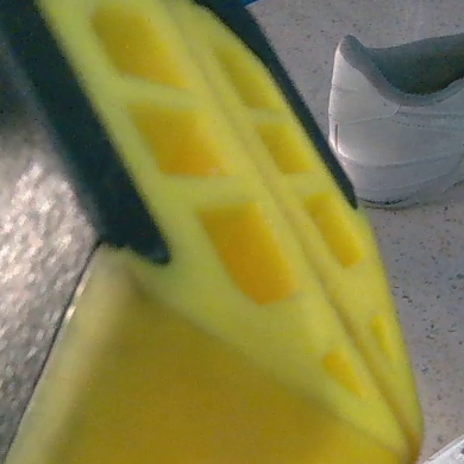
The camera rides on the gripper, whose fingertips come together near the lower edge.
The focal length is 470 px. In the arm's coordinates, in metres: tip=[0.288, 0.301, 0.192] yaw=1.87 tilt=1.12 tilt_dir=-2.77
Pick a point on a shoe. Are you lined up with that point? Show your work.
Shoe: pixel (430, 114)
Spot straight below the gripper: (246, 444)
Error right in the picture ≈ 0.104 m
Error up in the picture ≈ 0.225 m
Picture right, in the arm's axes = (cos(yaw), sin(yaw)) = (cos(1.87), sin(1.87)) = (-0.295, 0.956)
Picture up, in the arm's axes = (-sin(yaw), cos(yaw)) = (-0.956, -0.295)
Move = error right · picture right + error up · picture up = 0.104 · (-0.295, 0.956) + 0.225 · (-0.956, -0.295) = (-0.246, 0.033) m
Goal = tip + move = (0.288, 0.301) + (-0.246, 0.033) = (0.042, 0.334) m
Distance to move = √((-0.246)² + 0.033²) = 0.248 m
Lined up (within 0.02 m)? 0.248 ≥ 0.02, so no
